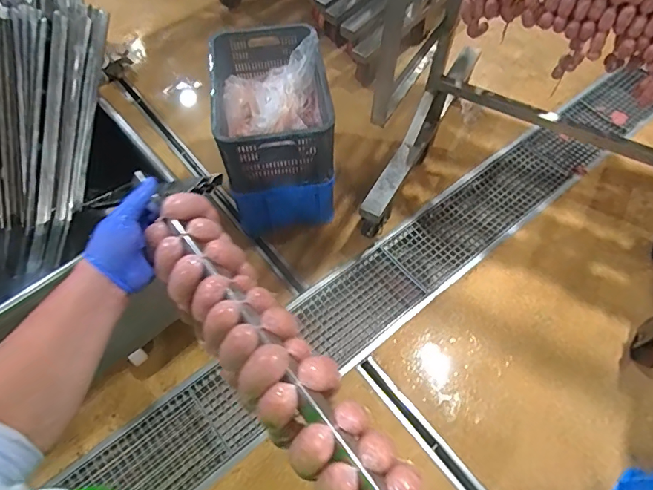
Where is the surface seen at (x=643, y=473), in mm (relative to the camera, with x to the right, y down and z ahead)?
(875, 629, 1227)

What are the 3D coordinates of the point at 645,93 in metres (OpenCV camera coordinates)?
(0.822, -0.390, 1.142)

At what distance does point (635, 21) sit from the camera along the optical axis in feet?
3.391

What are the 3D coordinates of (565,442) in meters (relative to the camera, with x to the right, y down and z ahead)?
(0.698, 0.574, 1.298)

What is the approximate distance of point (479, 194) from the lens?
5.824 ft

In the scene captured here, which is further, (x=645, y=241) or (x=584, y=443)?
(x=645, y=241)

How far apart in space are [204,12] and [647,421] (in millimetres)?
2649

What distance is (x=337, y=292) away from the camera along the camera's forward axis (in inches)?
62.04

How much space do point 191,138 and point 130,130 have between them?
87.4 centimetres

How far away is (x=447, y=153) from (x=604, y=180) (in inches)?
24.65

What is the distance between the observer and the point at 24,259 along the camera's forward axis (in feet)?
3.558

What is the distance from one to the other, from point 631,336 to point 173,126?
1888 mm

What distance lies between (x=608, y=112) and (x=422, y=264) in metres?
1.173

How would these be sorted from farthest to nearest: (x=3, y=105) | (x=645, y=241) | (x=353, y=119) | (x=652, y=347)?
(x=353, y=119), (x=645, y=241), (x=652, y=347), (x=3, y=105)

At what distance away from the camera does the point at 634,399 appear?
1349mm

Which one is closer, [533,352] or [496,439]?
[496,439]

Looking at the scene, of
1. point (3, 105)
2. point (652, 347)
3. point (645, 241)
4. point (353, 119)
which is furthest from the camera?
point (353, 119)

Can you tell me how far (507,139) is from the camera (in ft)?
6.241

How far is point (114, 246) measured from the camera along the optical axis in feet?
1.629

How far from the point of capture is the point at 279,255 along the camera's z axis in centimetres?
166.3

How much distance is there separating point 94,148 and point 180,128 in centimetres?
82.7

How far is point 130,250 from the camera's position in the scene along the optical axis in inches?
19.94
